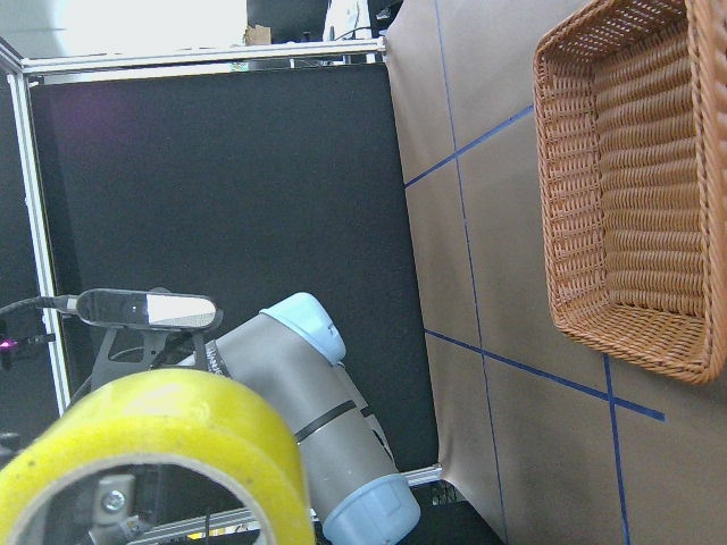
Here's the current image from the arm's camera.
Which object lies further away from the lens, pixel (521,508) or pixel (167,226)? pixel (167,226)
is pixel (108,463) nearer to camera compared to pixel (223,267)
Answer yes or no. yes
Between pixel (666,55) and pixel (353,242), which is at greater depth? pixel (353,242)
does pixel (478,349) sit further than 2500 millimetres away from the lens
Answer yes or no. no
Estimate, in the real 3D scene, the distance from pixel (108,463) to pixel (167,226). 1276 millimetres
